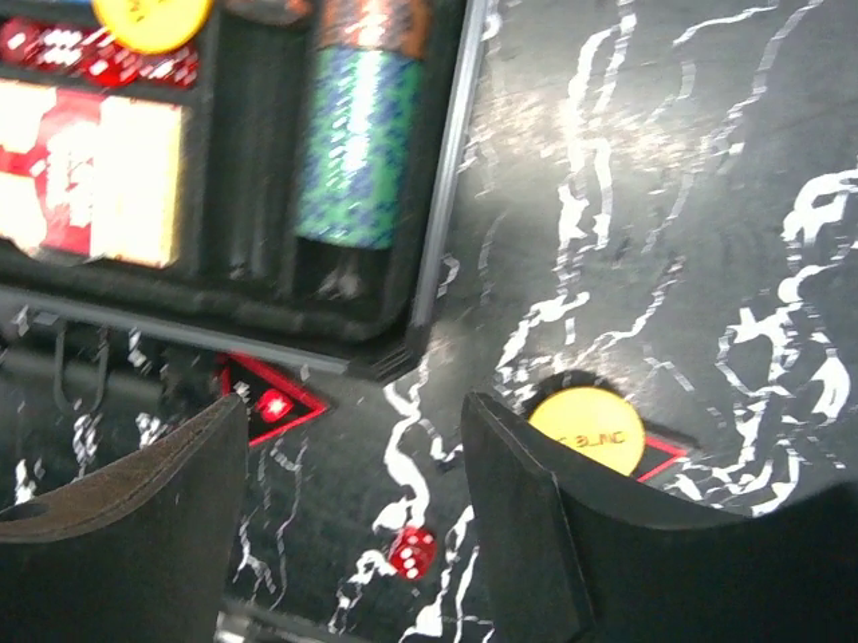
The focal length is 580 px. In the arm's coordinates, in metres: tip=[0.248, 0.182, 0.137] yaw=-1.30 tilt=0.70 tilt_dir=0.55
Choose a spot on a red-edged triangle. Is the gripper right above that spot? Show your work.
Red-edged triangle: at (280, 401)
Spot straight below the gripper: (388, 330)
Offset right in the image ≈ -0.059 m
Offset up in the image ≈ -0.044 m
Image right, in the arm's axes = (cos(yaw), sin(yaw)) = (cos(-1.30), sin(-1.30)) = (0.267, -0.964)
Image up, in the arm's axes = (-sin(yaw), cos(yaw)) = (0.964, 0.267)
Move = offset right * image right + offset up * image up = -0.059 * (0.267, -0.964) + (-0.044) * (0.964, 0.267) = (-0.058, 0.045) m
Goal = tip + move = (0.248, 0.182) + (-0.058, 0.045) = (0.190, 0.227) m
Length of the move = sqrt((-0.058)^2 + 0.045^2) = 0.073 m
Lined up (within 0.02 m)? 0.073 >= 0.02, so no
